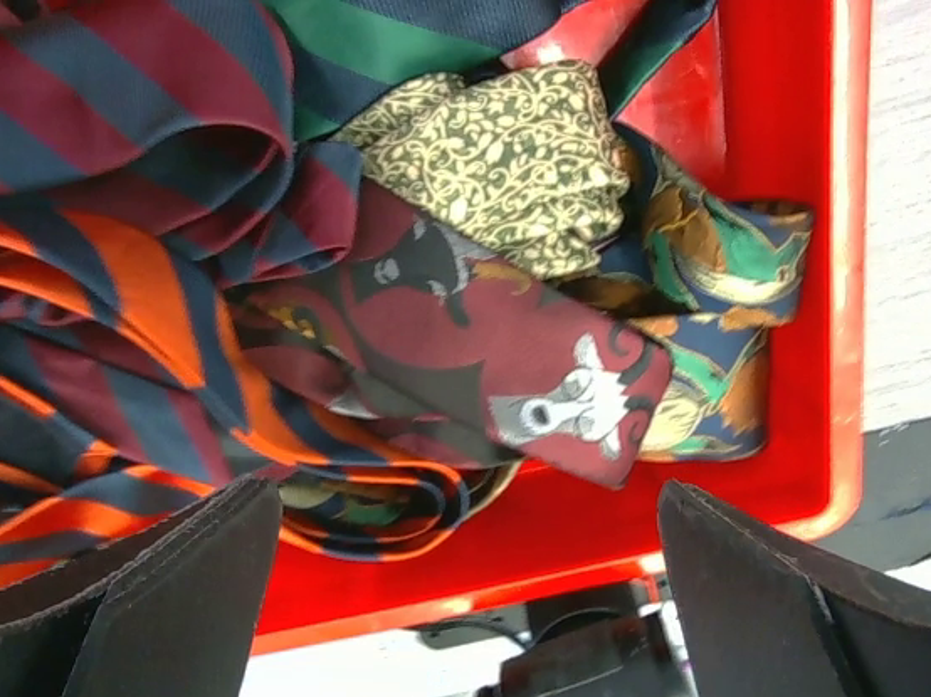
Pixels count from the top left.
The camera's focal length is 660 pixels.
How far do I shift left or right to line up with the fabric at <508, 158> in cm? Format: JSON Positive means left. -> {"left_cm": -1.3}
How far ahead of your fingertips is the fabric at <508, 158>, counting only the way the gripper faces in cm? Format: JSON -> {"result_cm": 11.6}
